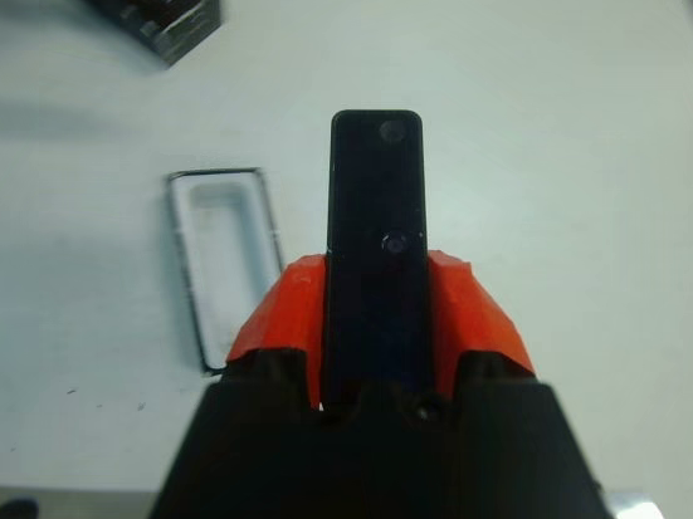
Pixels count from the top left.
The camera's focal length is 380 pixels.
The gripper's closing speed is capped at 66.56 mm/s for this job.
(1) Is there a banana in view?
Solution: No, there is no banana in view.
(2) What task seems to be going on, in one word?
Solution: Grasping
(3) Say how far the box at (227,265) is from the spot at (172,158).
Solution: 7.0 cm
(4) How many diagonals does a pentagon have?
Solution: Five diagonals
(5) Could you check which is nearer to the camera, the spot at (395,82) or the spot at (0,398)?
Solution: the spot at (0,398)
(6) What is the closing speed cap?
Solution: 66.56 mm/s
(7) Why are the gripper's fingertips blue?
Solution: They aren't blue; they're orange-red.
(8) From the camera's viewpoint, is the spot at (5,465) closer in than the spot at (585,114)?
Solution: yes
